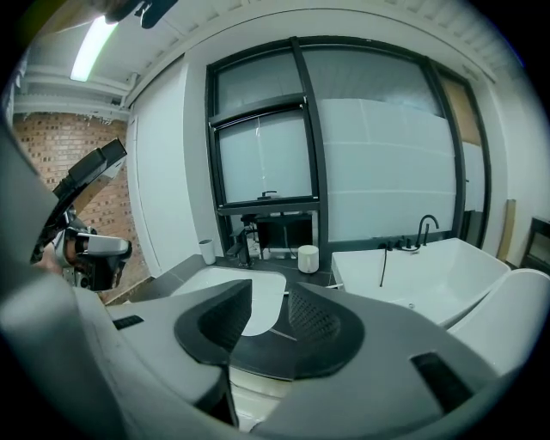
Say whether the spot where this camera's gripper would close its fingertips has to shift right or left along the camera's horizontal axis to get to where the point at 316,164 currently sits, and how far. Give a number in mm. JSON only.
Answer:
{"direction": "right", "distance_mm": 331}

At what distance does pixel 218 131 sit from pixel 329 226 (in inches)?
51.92

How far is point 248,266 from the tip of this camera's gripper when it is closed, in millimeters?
525

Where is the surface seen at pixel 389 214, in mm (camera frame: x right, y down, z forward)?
(1010, -33, 888)

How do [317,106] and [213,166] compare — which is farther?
[213,166]

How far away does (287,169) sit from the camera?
1.00 m

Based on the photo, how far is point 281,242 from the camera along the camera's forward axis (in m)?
1.21

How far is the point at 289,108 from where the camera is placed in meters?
0.82

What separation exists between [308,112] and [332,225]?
3.047ft

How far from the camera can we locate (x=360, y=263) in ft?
2.85

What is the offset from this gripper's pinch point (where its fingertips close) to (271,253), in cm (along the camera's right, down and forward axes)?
(0.4, 30.4, 118.9)

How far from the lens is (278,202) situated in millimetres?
1026

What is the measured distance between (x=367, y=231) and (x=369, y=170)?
512 mm

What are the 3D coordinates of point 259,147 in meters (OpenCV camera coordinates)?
(-0.111, -0.598, 1.008)

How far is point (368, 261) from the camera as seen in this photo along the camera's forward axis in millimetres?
853

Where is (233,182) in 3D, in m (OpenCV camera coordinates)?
(-0.356, -0.327, 1.133)

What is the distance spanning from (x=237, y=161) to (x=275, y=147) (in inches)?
13.99

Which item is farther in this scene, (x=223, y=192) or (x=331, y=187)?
(x=223, y=192)

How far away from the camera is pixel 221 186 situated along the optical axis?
1.13 m

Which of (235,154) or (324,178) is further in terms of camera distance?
(235,154)

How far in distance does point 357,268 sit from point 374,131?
1116mm

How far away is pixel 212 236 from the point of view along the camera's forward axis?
1105 mm

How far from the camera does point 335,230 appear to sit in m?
1.04

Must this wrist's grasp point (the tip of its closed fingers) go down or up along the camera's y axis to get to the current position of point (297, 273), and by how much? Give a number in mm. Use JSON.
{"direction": "down", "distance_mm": 177}

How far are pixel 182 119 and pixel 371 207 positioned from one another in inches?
65.79
